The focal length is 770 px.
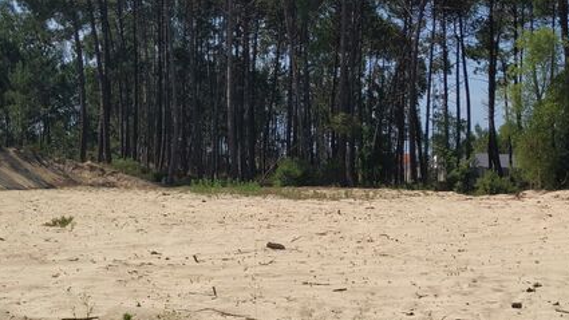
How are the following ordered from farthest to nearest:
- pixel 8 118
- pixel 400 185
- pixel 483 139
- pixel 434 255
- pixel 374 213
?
1. pixel 8 118
2. pixel 483 139
3. pixel 400 185
4. pixel 374 213
5. pixel 434 255

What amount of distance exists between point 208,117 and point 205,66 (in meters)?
7.43

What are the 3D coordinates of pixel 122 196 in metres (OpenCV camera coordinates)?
(-6.33, 1.42, 30.36)

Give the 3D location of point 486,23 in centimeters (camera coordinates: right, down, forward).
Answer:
(1324, -890, 5121)

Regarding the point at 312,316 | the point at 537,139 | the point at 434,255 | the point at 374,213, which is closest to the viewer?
the point at 312,316

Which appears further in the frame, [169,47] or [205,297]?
[169,47]

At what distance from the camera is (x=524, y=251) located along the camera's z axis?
43.8ft

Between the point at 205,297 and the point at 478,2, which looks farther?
the point at 478,2

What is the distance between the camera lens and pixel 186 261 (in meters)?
12.4

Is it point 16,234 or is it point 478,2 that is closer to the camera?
point 16,234

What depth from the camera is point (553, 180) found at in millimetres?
32678

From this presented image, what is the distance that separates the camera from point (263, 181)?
46.4 meters

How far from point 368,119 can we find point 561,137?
91.1 feet

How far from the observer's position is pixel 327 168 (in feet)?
152

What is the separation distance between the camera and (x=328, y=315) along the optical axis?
356 inches

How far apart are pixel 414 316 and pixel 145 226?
383 inches

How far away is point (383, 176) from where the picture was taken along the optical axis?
48.8 metres

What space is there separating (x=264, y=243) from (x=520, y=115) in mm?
23008

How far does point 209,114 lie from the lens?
7359 centimetres

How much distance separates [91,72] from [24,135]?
1288 centimetres

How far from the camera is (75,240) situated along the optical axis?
1489 cm

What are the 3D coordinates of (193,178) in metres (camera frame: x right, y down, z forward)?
(-6.09, 1.28, 52.05)

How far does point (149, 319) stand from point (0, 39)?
62.1 metres
